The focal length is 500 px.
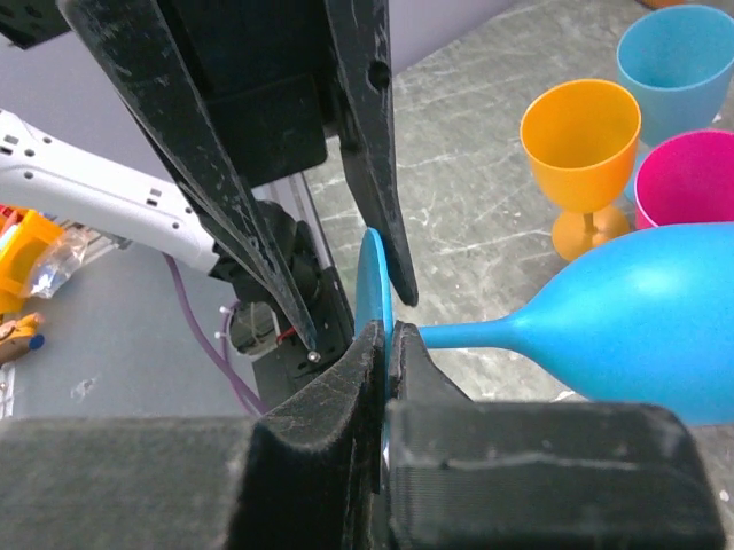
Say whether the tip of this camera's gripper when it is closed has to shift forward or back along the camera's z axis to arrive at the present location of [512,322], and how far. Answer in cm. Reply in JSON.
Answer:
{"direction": "forward", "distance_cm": 2.5}

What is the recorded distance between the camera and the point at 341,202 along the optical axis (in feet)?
2.10

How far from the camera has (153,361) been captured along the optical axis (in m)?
0.65

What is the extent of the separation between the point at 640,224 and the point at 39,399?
0.77 m

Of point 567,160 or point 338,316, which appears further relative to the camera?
point 338,316

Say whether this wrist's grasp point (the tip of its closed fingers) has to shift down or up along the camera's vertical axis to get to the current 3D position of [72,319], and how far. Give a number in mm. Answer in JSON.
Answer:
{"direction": "down", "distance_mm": 46}

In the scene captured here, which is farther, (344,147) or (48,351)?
(48,351)

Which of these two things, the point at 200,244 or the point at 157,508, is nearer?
the point at 157,508

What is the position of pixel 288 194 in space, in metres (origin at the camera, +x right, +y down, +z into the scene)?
(-0.103, -0.108, 0.676)

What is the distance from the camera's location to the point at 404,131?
0.65m

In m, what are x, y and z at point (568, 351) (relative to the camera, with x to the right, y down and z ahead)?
(0.069, 0.026, 0.165)

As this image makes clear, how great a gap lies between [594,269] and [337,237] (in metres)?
0.46

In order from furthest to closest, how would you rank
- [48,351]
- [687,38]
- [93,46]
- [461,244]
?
[48,351]
[461,244]
[687,38]
[93,46]

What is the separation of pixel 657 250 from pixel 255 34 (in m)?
0.15

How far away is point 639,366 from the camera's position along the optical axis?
0.16 m

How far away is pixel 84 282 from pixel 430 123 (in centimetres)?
56.9

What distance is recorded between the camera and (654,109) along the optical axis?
34.6 cm

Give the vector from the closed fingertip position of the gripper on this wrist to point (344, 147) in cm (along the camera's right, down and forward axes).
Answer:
(-1.6, -6.5, 3.5)

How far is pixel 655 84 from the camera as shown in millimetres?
409

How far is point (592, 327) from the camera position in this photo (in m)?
0.16

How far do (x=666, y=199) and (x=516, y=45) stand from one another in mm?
388

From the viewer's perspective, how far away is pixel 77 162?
42.2 cm

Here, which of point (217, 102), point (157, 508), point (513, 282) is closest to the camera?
point (157, 508)

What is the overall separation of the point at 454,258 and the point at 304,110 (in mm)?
377

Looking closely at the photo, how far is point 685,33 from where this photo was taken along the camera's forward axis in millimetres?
364

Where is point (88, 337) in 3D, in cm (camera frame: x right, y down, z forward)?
(-38.5, 8.7, 72.7)

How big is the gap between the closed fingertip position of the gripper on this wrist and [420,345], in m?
0.03
